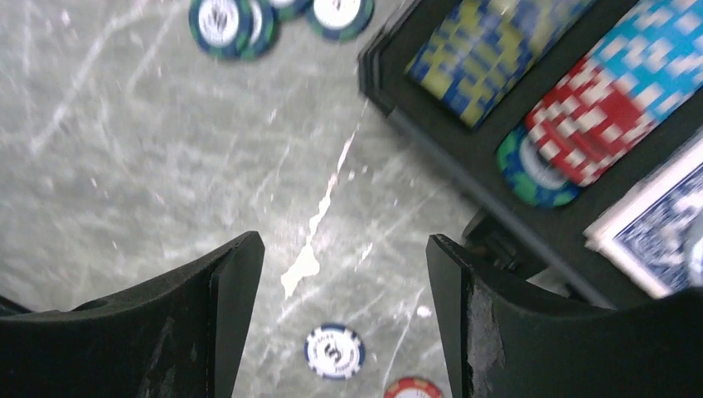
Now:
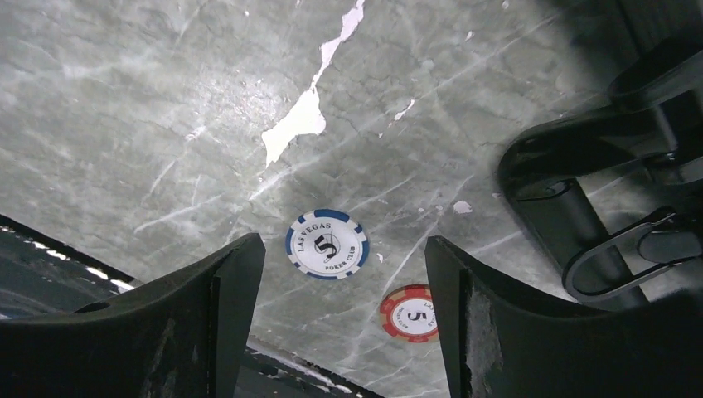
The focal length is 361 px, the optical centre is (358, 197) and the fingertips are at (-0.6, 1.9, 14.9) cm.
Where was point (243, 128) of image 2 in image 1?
[268, 275]
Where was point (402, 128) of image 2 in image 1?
[368, 262]
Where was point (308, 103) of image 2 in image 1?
[306, 254]
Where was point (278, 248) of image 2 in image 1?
[300, 357]
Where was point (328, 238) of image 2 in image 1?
[333, 345]
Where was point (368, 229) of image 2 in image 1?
[361, 334]
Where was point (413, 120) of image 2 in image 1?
[374, 256]
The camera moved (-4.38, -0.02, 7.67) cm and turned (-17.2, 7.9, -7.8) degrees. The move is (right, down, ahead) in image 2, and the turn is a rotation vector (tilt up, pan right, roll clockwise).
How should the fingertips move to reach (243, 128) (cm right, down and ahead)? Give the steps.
Match in image 1: (268, 275)
Lens distortion: small
Corrected for the turn = (268, 275) rotated by (17.2, -7.9, 7.8) degrees = (212, 150)
Parallax in x = 212 − 243 = -31 px
Pixels from centre = 212 − 358 = -146 px
Depth = (focal length × move right − pixels from centre × move ahead) / parallax = (361 × (-4.38) − (-146) × 7.67) / (-31) = (-1581.18 − (-1119.82)) / (-31) = -461.36 / (-31) = 14.9 cm
Right of the camera = (x − centre x) × depth / focal length = (243 − 358) × 14.9 / 361 = -4.7 cm
Down from the camera = (y − centre y) × depth / focal length = (128 − 197) × 14.9 / 361 = -2.8 cm
Offset = (right, down, depth) − fingertips = (-4.7, -2.8, 14.9) − (-0.6, 1.9, 14.9) = (-4.1, -4.7, 0.0) cm
Would the fingertips close on that exact spot? no
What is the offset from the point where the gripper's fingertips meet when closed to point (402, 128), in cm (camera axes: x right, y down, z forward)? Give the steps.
Match in image 1: (368, 262)
Lens distortion: small
Corrected for the turn = (368, 262) rotated by (17.2, -7.9, 7.8) degrees = (316, 150)
Parallax in x = 316 − 402 = -86 px
Pixels from centre = 316 − 358 = -42 px
Depth = (focal length × move right − pixels from centre × move ahead) / parallax = (361 × (-4.38) − (-42) × 7.67) / (-86) = (-1581.18 − (-322.14)) / (-86) = -1259.04 / (-86) = 14.6 cm
Right of the camera = (x − centre x) × depth / focal length = (402 − 358) × 14.6 / 361 = 1.8 cm
Down from the camera = (y − centre y) × depth / focal length = (128 − 197) × 14.6 / 361 = -2.8 cm
Offset = (right, down, depth) − fingertips = (1.8, -2.8, 14.6) − (-0.6, 1.9, 14.9) = (2.4, -4.7, -0.3) cm
Would the fingertips close on that exact spot? no
